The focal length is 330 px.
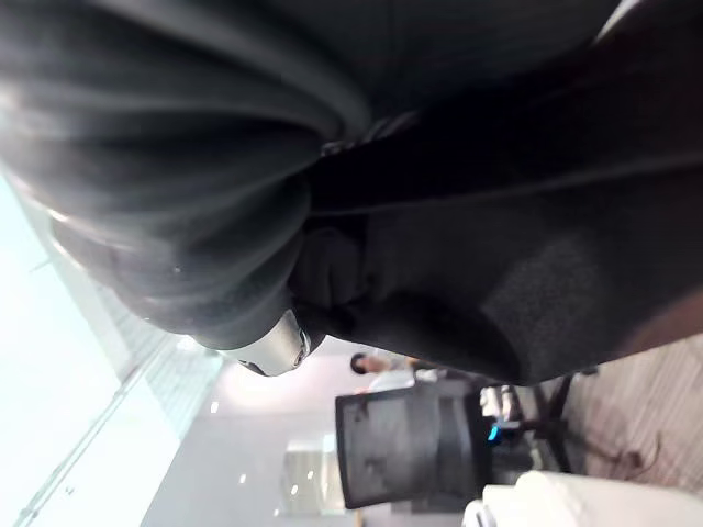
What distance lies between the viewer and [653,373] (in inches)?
32.03

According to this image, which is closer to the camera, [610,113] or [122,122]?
[122,122]

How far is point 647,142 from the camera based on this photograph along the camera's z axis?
83 millimetres

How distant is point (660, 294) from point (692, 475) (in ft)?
3.396

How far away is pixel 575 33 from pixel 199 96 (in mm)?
71

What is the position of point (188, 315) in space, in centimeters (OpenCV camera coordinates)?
(-3.1, 0.8, 6.5)

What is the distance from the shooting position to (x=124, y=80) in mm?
41

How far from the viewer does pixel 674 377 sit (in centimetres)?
75.8

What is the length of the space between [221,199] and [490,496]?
116.8 centimetres

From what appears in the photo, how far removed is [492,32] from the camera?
0.061 metres

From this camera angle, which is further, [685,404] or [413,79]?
[685,404]

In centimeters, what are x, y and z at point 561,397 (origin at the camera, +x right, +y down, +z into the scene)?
(79.0, 43.9, 119.7)

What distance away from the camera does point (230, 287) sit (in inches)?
2.41

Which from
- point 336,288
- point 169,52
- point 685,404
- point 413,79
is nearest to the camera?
point 169,52

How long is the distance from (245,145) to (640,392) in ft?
3.852

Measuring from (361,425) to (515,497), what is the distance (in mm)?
558

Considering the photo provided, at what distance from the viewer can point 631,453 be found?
90.3 cm

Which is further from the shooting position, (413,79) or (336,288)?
(336,288)

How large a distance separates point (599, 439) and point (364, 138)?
1343 mm

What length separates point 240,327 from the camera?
74 millimetres

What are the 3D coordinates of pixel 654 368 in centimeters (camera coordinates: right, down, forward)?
(77.1, 22.7, 81.2)

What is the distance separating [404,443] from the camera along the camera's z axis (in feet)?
4.070

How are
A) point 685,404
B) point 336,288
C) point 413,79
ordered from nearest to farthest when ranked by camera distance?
point 413,79 < point 336,288 < point 685,404
